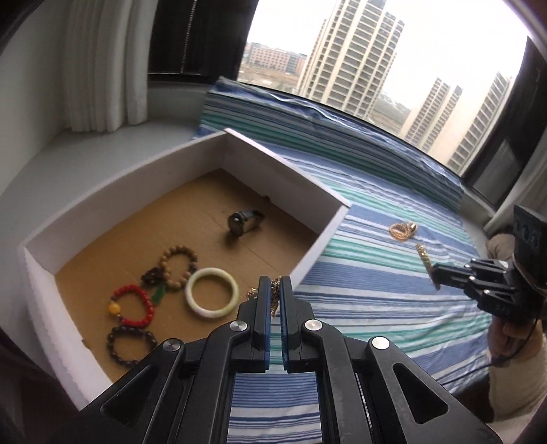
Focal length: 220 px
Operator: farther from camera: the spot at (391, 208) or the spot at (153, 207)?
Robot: the spot at (391, 208)
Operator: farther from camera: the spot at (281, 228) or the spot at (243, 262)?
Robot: the spot at (281, 228)
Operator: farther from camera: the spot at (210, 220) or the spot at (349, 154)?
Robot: the spot at (349, 154)
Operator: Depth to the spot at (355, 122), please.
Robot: 27.7 inches
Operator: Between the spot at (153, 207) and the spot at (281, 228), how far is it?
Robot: 10.1 inches
